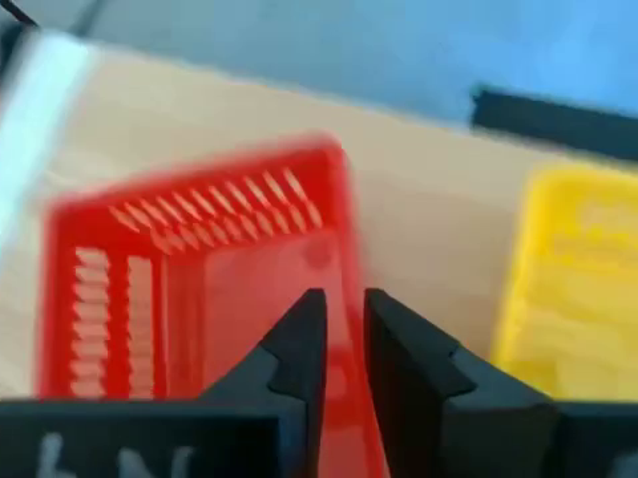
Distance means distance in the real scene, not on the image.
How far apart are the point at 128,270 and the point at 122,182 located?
0.054m

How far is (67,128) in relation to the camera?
219 millimetres

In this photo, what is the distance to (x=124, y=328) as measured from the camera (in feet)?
0.546

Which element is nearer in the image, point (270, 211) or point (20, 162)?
point (270, 211)

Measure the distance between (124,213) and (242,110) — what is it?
0.076 meters

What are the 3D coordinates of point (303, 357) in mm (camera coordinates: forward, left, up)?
(68, 3, -19)

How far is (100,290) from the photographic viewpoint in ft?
0.525

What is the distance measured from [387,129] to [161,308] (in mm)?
124

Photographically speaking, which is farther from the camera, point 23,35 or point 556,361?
point 23,35

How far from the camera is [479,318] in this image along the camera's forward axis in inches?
6.42

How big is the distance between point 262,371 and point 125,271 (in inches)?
5.14

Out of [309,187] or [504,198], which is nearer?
[309,187]

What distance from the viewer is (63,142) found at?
21.8 centimetres

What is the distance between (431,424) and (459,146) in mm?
136

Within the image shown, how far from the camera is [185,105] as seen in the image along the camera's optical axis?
0.205 meters

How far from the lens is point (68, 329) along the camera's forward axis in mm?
144

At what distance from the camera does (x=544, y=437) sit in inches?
1.57

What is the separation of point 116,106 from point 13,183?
0.236ft

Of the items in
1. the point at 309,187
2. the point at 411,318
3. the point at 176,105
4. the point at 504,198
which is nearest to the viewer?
the point at 411,318

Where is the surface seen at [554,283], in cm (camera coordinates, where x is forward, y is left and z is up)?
(15.8, -8.5, -1.6)

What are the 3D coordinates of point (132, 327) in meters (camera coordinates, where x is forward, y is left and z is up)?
(0.170, 0.076, -0.036)

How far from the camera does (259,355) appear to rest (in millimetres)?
69

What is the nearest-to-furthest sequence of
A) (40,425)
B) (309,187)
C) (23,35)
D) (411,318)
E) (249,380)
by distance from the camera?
1. (40,425)
2. (249,380)
3. (411,318)
4. (309,187)
5. (23,35)
